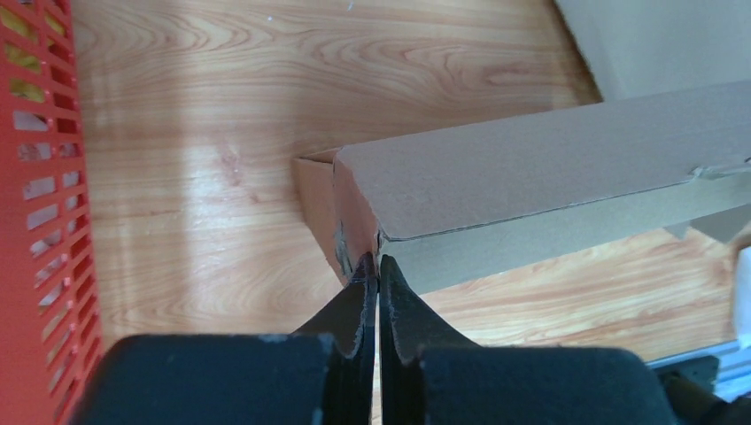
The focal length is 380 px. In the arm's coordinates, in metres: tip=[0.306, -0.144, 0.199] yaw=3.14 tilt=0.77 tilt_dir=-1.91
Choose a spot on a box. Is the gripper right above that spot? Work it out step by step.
Box: at (476, 199)
Spot straight below the gripper: (363, 247)
Gap right in the picture: about 0.041 m
Gap up in the picture: about 0.023 m
Picture right, in the arm's axes = (cos(yaw), sin(yaw)) = (cos(3.14), sin(3.14)) = (-1.000, 0.002)
Picture up, in the arm's axes = (-sin(yaw), cos(yaw)) = (-0.002, -1.000)
Move = gap right * picture right + gap up * picture up = 0.041 * (-1.000, 0.002) + 0.023 * (-0.002, -1.000) = (-0.041, -0.023) m
Goal = tip + move = (0.306, -0.144) + (-0.041, -0.023) = (0.265, -0.167) m
Length of the move = sqrt((-0.041)^2 + (-0.023)^2) = 0.047 m
Lined up (within 0.02 m)? 0.047 >= 0.02, so no
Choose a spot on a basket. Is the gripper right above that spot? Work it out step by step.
Basket: at (32, 332)
Spot straight below the gripper: (363, 247)
Gap right in the picture: about -0.150 m
Gap up in the picture: about -0.045 m
Picture right, in the arm's axes = (cos(yaw), sin(yaw)) = (cos(3.14), sin(3.14)) = (-1.000, 0.002)
Picture up, in the arm's axes = (-sin(yaw), cos(yaw)) = (-0.002, -1.000)
Move = gap right * picture right + gap up * picture up = -0.150 * (-1.000, 0.002) + (-0.045) * (-0.002, -1.000) = (0.150, 0.045) m
Goal = tip + move = (0.306, -0.144) + (0.150, 0.045) = (0.456, -0.099) m
Length of the move = sqrt(0.150^2 + 0.045^2) = 0.157 m
Lined up (within 0.02 m)? 0.157 >= 0.02, so no
